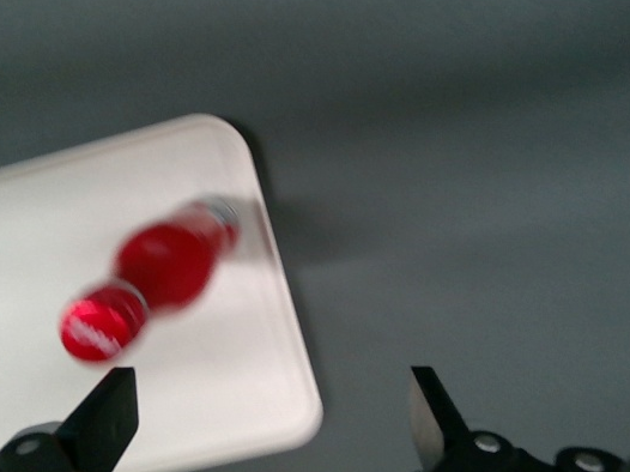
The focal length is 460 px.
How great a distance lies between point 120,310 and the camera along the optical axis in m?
0.175

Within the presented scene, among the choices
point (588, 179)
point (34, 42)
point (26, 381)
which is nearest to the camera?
point (34, 42)

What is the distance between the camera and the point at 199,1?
0.307 meters

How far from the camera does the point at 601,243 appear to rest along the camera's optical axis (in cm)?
35.2

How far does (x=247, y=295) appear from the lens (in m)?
0.354

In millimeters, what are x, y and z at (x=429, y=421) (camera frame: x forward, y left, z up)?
(112, -27, -44)

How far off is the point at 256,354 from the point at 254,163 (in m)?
0.148

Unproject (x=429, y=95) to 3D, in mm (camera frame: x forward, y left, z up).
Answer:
(325, -80, 100)

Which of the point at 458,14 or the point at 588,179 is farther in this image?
the point at 588,179

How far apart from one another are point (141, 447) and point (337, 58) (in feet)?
1.129

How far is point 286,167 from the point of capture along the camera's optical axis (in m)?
0.334

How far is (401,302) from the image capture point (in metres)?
0.359

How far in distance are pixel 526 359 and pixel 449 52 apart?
0.243 m

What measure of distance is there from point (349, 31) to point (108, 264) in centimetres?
24.6

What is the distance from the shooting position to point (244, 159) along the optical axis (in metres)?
0.328

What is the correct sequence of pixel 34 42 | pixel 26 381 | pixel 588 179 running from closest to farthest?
pixel 34 42
pixel 588 179
pixel 26 381

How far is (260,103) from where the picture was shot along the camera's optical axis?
1.061 feet

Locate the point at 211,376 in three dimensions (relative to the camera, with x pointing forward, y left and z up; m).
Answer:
(0.368, 0.083, -0.112)

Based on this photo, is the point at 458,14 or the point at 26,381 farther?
the point at 26,381

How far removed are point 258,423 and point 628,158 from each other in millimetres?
345

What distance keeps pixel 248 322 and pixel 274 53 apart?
201mm

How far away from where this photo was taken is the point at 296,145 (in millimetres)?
330
